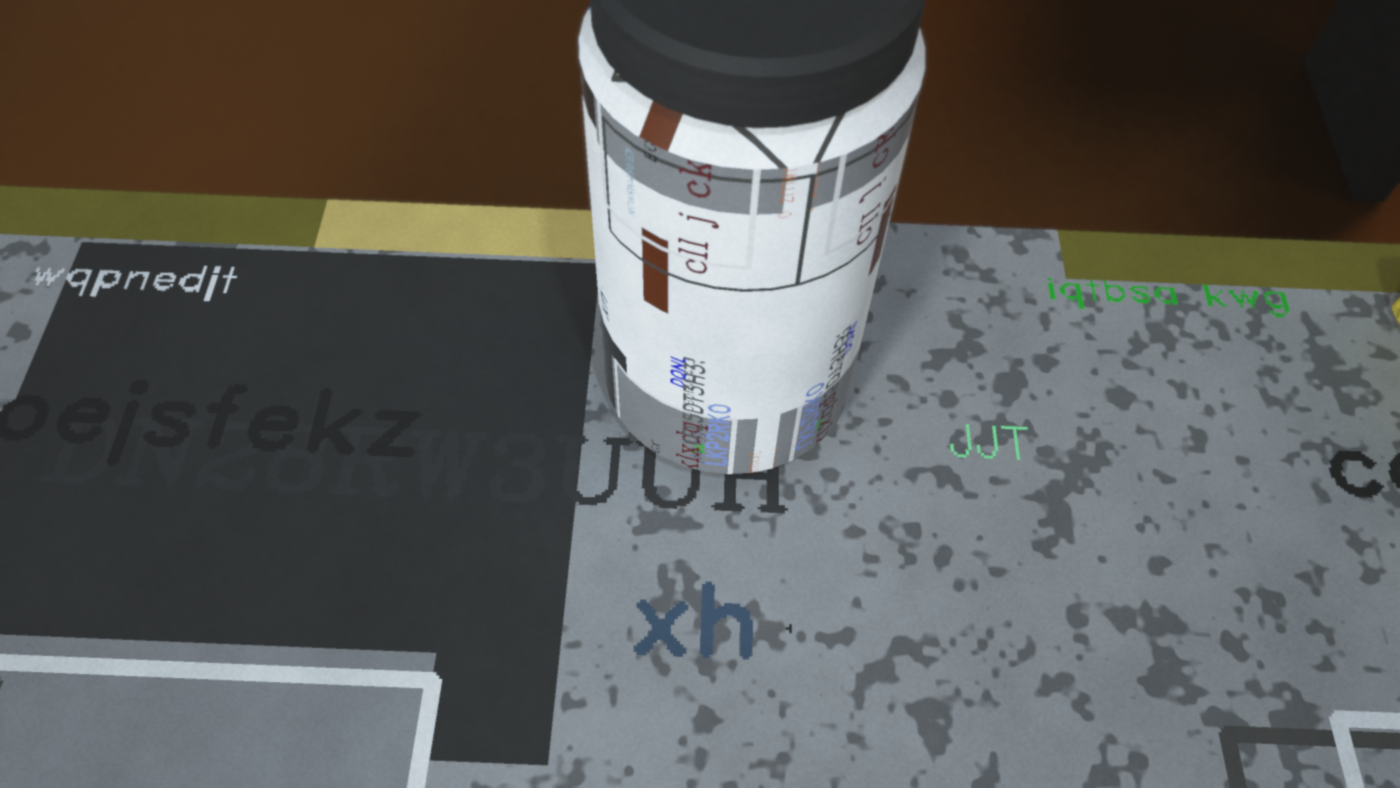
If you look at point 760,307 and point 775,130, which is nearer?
point 775,130

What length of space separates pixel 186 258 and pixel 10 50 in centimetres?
128.7

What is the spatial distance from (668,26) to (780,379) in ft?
0.295

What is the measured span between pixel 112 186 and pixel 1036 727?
1257mm

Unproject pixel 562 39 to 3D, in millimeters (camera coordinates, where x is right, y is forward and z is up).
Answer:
(-164, 1406, 422)

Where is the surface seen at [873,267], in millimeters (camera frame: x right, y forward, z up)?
(36, 248, 27)

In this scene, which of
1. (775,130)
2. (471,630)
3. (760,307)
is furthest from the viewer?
(471,630)

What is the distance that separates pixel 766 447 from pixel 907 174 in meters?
1.070

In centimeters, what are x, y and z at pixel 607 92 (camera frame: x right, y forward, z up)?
(-1.6, 20.8, 5.3)

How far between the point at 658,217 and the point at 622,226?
1.4 cm

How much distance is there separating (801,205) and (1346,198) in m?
1.296

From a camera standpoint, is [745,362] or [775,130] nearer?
[775,130]

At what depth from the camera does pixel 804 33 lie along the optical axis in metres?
0.190

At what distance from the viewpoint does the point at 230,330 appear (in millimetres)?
316

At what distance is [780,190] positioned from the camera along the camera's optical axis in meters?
0.206

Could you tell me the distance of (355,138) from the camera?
4.293ft

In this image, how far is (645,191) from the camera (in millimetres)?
215

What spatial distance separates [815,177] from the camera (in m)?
0.205

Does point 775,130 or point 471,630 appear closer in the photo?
point 775,130

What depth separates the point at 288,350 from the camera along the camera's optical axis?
0.313 m

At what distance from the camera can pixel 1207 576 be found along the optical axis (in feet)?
0.929

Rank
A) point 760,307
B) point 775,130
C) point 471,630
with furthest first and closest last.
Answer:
1. point 471,630
2. point 760,307
3. point 775,130

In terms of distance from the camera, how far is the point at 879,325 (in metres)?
0.322
